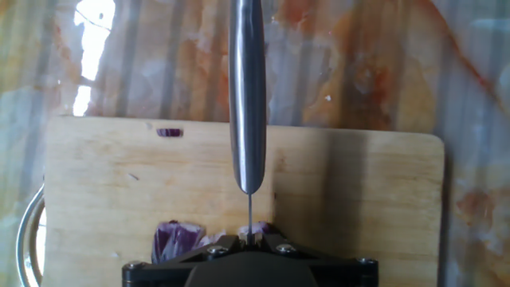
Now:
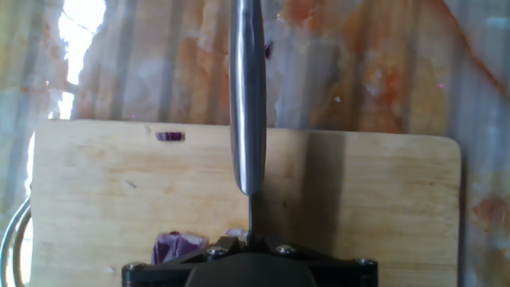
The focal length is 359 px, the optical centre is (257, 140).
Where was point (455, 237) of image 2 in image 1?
[437, 230]
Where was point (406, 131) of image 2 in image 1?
[394, 128]
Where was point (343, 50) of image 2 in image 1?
[335, 51]
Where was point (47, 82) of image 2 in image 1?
[59, 81]
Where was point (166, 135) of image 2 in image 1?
[166, 131]
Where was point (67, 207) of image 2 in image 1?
[76, 197]
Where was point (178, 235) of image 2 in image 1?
[176, 224]
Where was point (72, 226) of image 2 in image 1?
[81, 214]
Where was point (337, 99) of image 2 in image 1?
[328, 97]
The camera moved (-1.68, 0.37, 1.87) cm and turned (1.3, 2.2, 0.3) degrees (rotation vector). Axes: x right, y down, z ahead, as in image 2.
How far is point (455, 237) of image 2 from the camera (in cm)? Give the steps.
Same point in image 1: (437, 230)
Lens distortion: small
With the camera's turn undone = (437, 230) rotated by (-1.3, -2.2, -0.3) degrees = (422, 236)
Parallax in x = 422 − 455 = -33 px
Pixels from centre = 422 − 257 = 165 px
Depth = (focal length × move right − pixels from centre × move ahead) / parallax = (359 × (-1.68) − 165 × 1.87) / (-33) = (-603.12 − 308.55) / (-33) = -911.67 / (-33) = 27.6 cm
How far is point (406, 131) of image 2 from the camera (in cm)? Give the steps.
Same point in image 1: (394, 128)
Lens distortion: small
With the camera's turn undone = (394, 128) rotated by (-1.3, -2.2, -0.3) degrees = (378, 136)
Parallax in x = 378 − 406 = -28 px
Pixels from centre = 378 − 257 = 121 px
Depth = (focal length × move right − pixels from centre × move ahead) / parallax = (359 × (-1.68) − 121 × 1.87) / (-28) = (-603.12 − 226.27) / (-28) = -829.39 / (-28) = 29.6 cm
